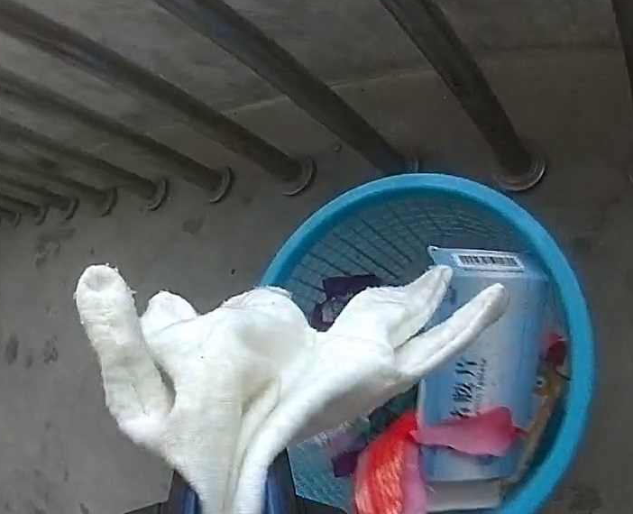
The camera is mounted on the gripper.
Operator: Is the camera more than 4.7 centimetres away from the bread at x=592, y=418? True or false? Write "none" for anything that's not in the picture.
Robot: none
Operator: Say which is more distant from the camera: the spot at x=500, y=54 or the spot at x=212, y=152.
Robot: spot at x=212, y=152
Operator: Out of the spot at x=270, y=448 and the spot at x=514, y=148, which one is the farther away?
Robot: spot at x=514, y=148
